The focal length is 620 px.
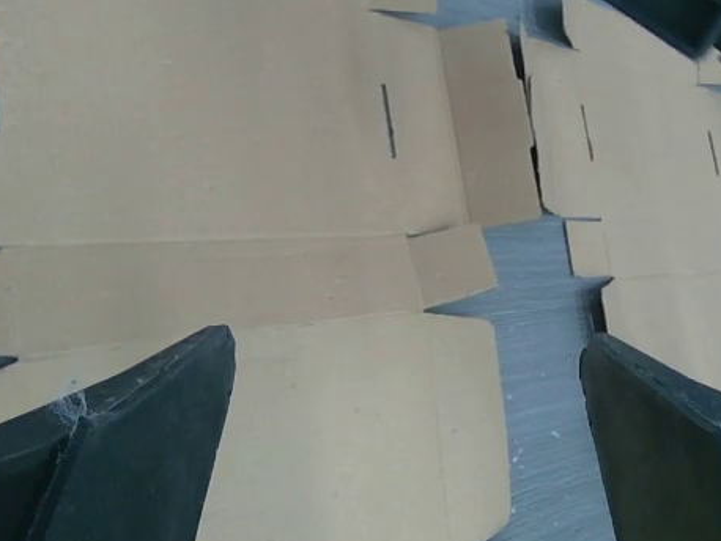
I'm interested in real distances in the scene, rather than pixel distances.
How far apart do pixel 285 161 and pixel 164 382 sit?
323 millimetres

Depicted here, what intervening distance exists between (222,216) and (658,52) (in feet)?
1.94

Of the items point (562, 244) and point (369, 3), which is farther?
point (562, 244)

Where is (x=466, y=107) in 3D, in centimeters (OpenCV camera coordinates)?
(9.1, -13.9, 51.9)

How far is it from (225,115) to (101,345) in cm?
16.2

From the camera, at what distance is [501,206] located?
51.1cm

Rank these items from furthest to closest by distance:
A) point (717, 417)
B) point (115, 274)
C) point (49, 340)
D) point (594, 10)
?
point (594, 10)
point (115, 274)
point (49, 340)
point (717, 417)

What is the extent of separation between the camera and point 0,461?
0.238 ft

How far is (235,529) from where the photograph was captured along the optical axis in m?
0.36

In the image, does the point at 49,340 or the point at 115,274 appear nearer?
the point at 49,340

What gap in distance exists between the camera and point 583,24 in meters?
0.63

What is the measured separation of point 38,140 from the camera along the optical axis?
344 mm

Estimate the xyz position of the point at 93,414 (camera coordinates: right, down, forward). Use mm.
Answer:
(-39, 21, 94)

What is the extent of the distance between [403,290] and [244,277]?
120mm

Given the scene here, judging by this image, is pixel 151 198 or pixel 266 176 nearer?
pixel 151 198

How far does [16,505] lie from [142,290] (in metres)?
0.30

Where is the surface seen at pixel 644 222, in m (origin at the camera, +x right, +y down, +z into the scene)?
(0.301, -0.051, 0.630)

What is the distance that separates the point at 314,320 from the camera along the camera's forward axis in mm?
409

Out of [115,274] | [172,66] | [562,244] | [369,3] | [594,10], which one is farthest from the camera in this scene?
[594,10]

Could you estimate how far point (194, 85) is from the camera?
397 mm

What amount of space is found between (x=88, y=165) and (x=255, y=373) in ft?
0.50

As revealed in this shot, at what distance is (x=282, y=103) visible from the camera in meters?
0.43

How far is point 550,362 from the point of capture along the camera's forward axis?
51.9cm
